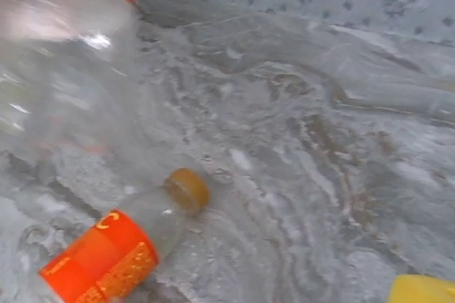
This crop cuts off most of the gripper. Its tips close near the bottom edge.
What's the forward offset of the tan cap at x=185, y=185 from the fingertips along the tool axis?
About 246 millimetres.
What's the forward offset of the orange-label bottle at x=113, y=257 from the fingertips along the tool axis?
About 178 millimetres.
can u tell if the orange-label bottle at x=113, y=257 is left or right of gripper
Left.
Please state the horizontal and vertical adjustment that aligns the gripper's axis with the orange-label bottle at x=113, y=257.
Left 44 millimetres and down 142 millimetres.
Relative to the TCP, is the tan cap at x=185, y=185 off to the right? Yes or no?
Yes.
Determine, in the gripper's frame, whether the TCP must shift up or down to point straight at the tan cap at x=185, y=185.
Down.
